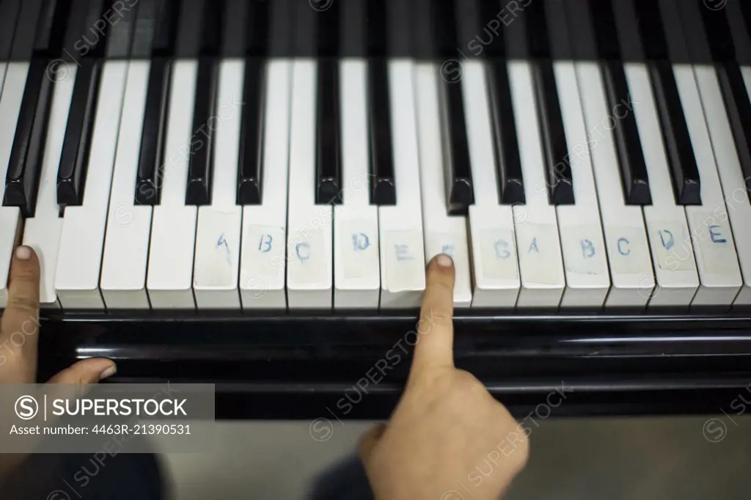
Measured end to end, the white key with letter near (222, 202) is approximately 13 centimetres.
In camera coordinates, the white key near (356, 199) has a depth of 57 centimetres.
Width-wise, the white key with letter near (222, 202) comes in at 2 centimetres.
